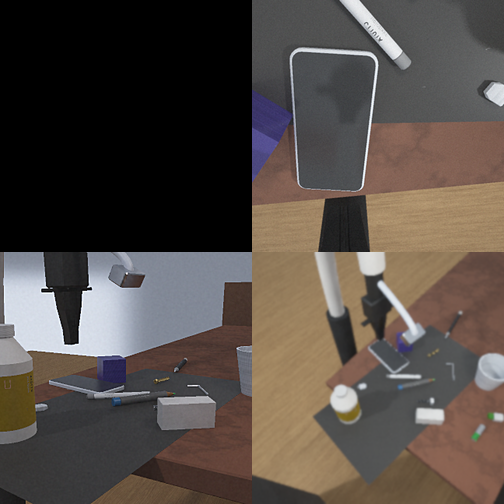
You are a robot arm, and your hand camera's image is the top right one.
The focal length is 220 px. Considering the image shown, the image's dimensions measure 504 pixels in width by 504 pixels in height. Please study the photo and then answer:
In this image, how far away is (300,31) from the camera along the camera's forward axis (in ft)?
0.53

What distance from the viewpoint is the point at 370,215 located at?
1.51 metres

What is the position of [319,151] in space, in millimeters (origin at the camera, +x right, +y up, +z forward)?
(-55, -23, 205)

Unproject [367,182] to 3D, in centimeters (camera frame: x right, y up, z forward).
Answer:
(-1.2, -6.0, 24.0)

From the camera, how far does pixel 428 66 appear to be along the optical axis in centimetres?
18.8

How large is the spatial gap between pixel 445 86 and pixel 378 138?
0.07 metres

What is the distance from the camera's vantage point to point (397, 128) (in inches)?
8.37

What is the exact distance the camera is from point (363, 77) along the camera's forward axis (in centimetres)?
17.7

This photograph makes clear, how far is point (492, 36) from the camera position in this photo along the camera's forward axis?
0.18 metres

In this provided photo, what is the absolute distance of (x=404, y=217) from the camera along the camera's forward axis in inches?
60.80

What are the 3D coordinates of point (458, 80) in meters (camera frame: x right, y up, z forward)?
(0.065, 0.038, 0.197)

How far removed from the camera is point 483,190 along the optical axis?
148.5 centimetres

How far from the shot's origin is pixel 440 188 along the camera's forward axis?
1.45 metres
